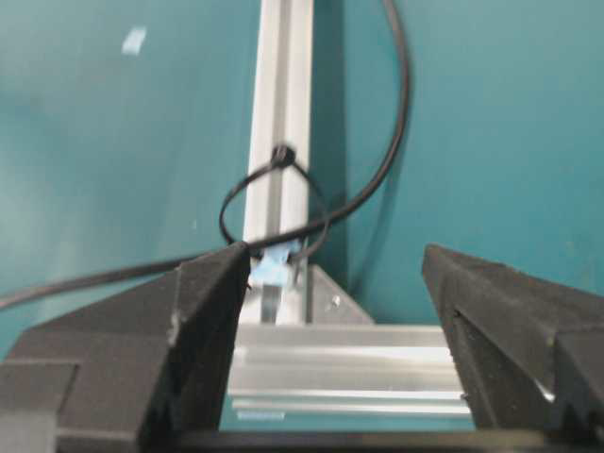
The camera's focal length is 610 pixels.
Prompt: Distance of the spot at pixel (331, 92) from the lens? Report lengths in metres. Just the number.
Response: 0.359

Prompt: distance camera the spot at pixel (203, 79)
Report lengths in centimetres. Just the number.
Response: 36.4

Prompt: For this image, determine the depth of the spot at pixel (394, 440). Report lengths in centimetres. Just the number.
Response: 7.2

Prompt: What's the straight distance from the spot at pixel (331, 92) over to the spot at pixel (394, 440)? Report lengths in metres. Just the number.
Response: 0.307

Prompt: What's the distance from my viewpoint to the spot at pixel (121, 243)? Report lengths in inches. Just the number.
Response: 12.1

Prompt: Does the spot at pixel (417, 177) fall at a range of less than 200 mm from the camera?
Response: no

